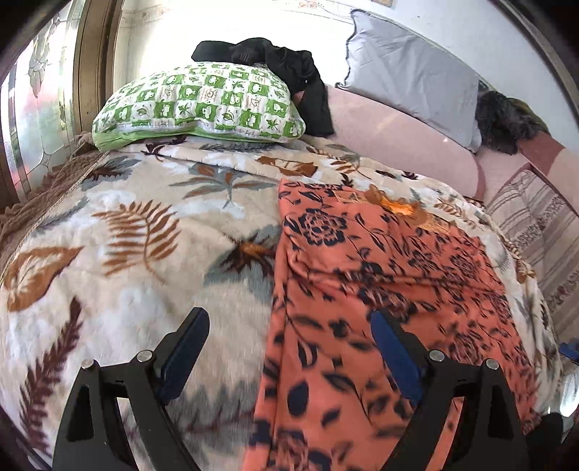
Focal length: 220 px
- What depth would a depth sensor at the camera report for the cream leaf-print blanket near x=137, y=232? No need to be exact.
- 24 centimeters
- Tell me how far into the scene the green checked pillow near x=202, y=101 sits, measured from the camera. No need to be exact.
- 36 centimeters
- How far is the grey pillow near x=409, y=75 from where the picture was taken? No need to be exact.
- 51 centimeters
